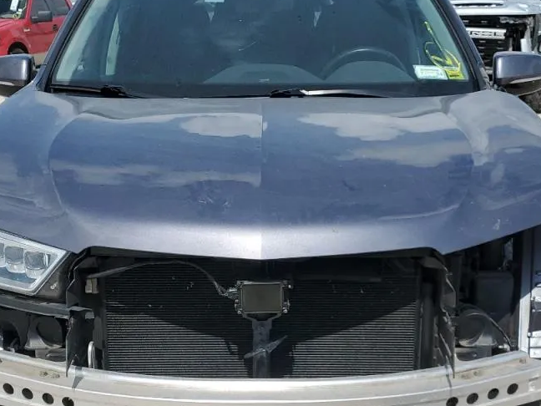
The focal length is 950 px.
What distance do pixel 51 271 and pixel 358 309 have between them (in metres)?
0.90

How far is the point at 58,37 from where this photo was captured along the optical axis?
433cm

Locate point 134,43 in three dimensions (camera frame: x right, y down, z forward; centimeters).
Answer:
(-60, -70, 418)

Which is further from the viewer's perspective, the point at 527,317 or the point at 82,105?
the point at 82,105

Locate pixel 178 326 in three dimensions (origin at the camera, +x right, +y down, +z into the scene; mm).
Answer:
(-274, 366, 2790)

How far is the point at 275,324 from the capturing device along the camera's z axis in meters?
2.79

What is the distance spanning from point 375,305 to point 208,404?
601 millimetres

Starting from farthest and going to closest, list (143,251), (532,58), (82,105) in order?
1. (532,58)
2. (82,105)
3. (143,251)

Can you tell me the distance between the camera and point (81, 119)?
3.40 meters

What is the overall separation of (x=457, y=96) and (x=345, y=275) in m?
1.35

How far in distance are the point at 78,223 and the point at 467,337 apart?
4.17 feet

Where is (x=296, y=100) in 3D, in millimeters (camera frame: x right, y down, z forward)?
(102, -395, 3685)

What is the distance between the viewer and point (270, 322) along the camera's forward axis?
274 cm

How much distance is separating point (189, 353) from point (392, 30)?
6.69 ft

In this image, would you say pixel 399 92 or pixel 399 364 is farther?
pixel 399 92

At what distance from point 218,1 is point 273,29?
12.2 inches

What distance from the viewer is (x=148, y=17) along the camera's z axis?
4.28 m

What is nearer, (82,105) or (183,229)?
(183,229)

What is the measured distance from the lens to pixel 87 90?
390 centimetres

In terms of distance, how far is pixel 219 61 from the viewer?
4060 millimetres

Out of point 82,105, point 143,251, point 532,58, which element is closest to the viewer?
point 143,251

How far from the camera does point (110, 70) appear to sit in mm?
4052

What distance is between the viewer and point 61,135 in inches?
126
